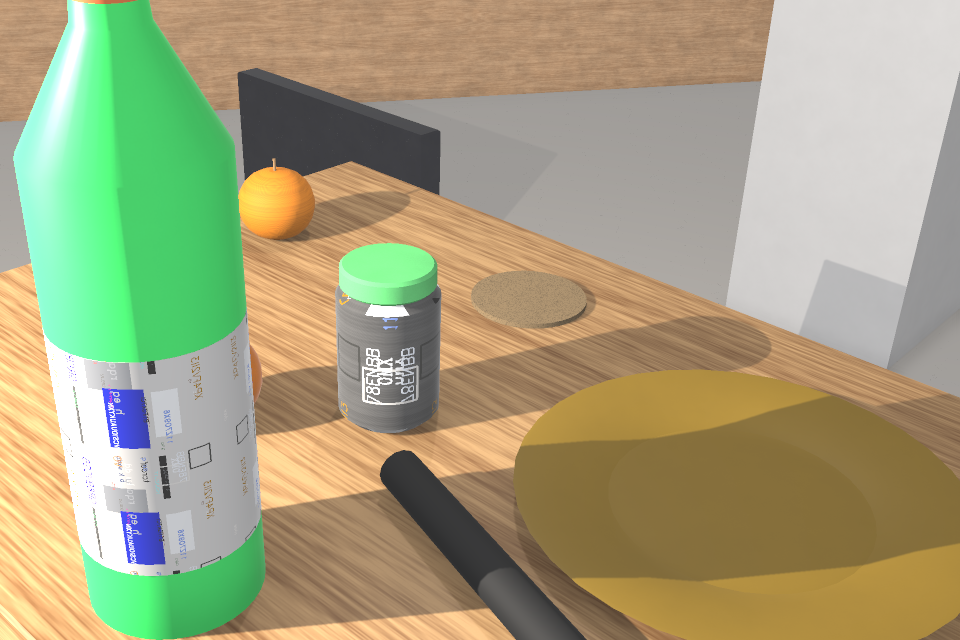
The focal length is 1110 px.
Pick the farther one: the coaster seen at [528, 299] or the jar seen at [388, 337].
the coaster
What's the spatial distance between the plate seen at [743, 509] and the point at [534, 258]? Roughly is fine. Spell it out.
thirty-five centimetres
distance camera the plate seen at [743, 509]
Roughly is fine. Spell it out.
sixty-three centimetres
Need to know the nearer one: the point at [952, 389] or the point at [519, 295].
the point at [519, 295]
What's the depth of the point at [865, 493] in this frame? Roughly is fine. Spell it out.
sixty-five centimetres
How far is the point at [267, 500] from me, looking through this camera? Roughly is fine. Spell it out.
sixty-three centimetres
